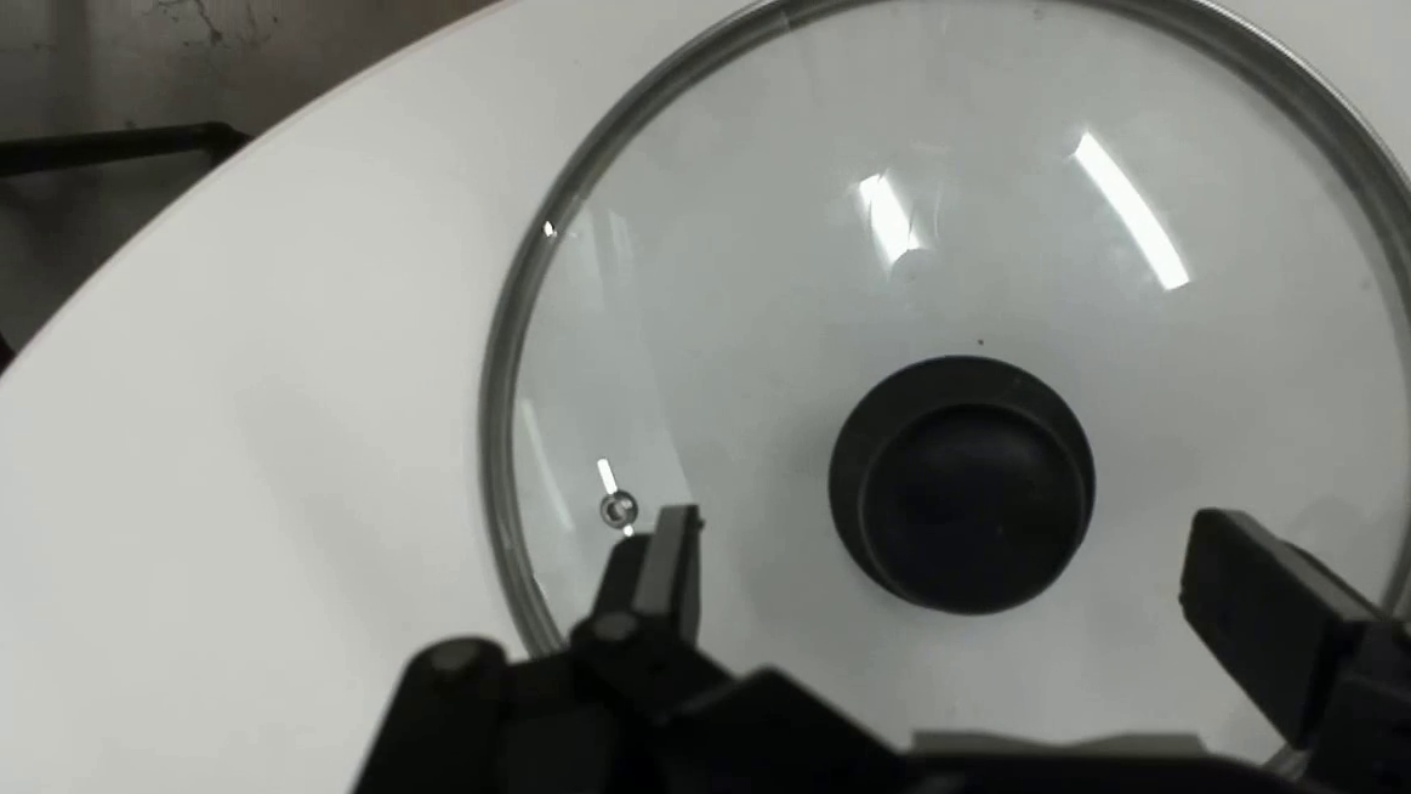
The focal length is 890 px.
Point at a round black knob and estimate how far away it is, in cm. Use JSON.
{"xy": [961, 465], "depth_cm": 19.0}
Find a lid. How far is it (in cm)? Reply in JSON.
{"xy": [983, 283], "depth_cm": 23.3}
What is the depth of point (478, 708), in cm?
9.9
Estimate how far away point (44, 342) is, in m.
0.268
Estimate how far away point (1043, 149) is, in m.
0.225
